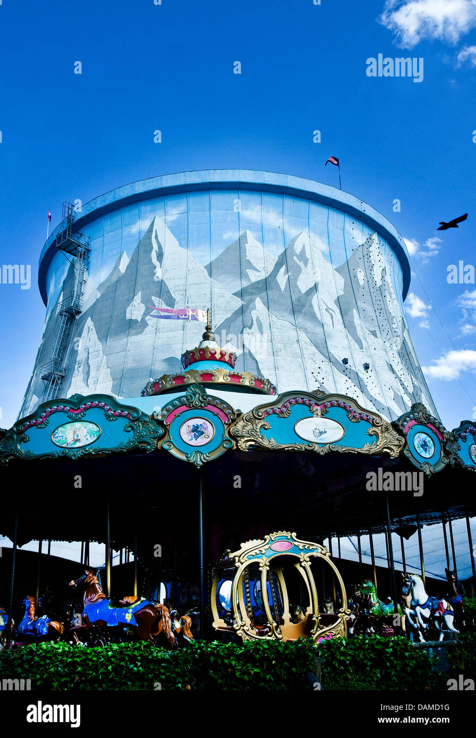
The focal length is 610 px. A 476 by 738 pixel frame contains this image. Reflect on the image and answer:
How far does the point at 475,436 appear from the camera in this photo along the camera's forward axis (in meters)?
13.2

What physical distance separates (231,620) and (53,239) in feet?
85.1

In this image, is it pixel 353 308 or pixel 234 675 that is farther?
pixel 353 308

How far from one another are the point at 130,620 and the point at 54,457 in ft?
10.7

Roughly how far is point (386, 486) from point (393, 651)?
17.4ft

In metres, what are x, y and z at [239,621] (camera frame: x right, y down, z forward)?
(0.03, 4.15, 9.96)

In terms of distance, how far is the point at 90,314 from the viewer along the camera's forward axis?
89.6 ft

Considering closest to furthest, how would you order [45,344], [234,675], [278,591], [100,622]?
[234,675]
[100,622]
[278,591]
[45,344]

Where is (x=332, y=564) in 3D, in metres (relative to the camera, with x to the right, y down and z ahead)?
(1.69, 3.52, 10.88)

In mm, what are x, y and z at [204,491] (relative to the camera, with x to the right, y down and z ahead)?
(-886, 3231, 15914)

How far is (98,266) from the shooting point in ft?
95.0

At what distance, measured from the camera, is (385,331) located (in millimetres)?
28031

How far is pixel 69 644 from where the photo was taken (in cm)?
989

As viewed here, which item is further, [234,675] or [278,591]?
[278,591]

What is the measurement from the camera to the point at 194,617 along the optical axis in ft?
50.3

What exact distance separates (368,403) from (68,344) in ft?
44.8

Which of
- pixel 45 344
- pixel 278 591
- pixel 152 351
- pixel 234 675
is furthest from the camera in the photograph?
pixel 45 344

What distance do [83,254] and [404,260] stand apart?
17769mm

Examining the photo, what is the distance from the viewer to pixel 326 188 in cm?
3002

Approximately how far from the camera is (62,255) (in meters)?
31.8

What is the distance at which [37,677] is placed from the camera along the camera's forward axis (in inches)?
298

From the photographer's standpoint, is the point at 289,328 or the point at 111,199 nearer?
the point at 289,328

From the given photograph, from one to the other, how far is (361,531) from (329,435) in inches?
617
